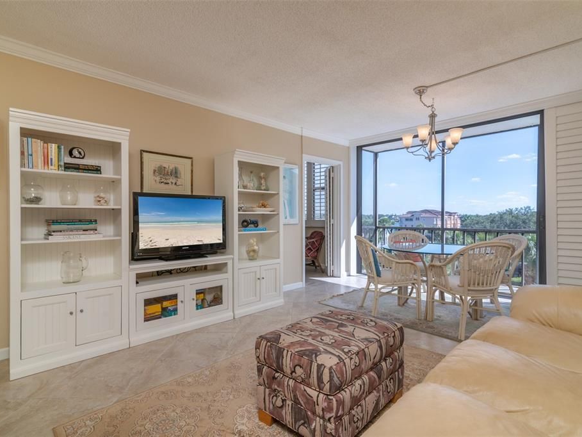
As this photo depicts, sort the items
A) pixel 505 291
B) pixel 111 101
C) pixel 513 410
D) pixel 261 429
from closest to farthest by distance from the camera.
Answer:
pixel 513 410
pixel 261 429
pixel 111 101
pixel 505 291

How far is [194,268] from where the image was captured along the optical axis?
366 centimetres

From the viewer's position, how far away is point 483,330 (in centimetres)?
167

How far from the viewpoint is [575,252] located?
343 centimetres

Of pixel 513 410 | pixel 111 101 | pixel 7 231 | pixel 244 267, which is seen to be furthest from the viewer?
pixel 244 267

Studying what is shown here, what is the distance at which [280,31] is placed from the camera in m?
2.35

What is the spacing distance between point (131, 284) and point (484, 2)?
11.5 feet

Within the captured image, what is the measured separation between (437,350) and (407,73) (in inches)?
104

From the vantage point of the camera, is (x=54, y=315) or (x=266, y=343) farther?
(x=54, y=315)

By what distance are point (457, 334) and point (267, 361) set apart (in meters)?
2.23

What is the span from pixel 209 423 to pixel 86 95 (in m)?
3.00

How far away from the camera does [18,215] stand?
7.70ft

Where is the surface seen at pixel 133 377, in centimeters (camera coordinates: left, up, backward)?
(116, -117, -230)

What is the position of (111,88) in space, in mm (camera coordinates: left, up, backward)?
(1776, 1295, -3099)

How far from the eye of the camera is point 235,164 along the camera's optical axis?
3600 millimetres

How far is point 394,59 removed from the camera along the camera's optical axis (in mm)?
2714

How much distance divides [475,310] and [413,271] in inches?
37.0

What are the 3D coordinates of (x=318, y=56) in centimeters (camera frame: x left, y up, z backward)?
(-25, 144, -270)

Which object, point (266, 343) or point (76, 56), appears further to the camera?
point (76, 56)

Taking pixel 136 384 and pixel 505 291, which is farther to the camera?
pixel 505 291

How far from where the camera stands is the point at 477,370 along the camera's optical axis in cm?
124

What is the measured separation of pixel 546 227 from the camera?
3645mm

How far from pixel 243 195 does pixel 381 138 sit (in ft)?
9.04
